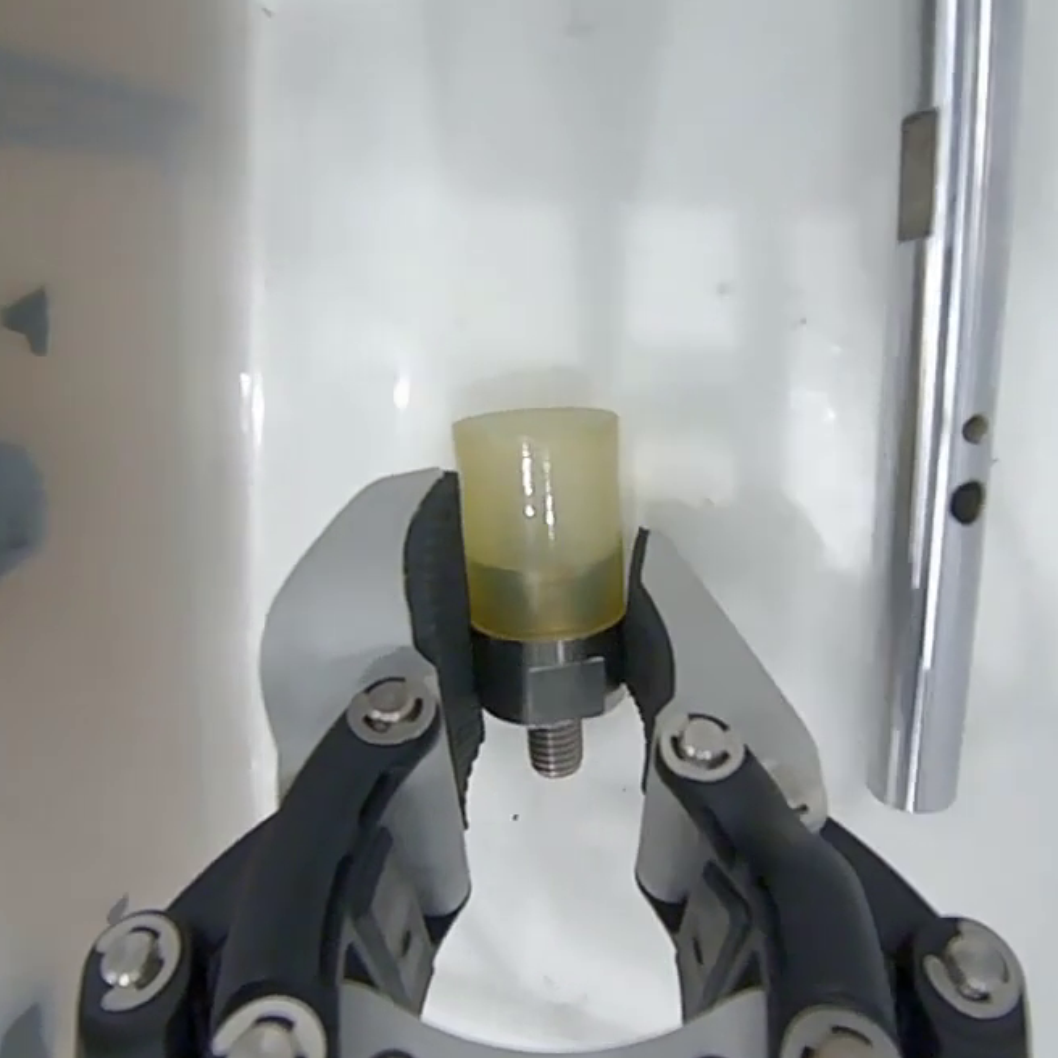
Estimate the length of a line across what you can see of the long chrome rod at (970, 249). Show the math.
True size ≈ 1.3 cm
Opposite edges: (911, 247), (1005, 251)
Size in the image = √((1005 − 911)² + (251 − 247)²) = 94 px
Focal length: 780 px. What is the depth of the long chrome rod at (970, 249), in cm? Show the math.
Distance = focal length × true size ÷ size in the image = 780 × 1.3 ÷ 94 = 10.8 cm
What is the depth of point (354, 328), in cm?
13.3
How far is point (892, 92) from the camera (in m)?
0.103
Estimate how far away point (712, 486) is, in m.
0.127
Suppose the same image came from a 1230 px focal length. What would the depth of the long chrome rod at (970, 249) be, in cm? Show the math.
Distance = focal length × true size ÷ size in the image = 1230 × 1.3 ÷ 94 = 17.0 cm
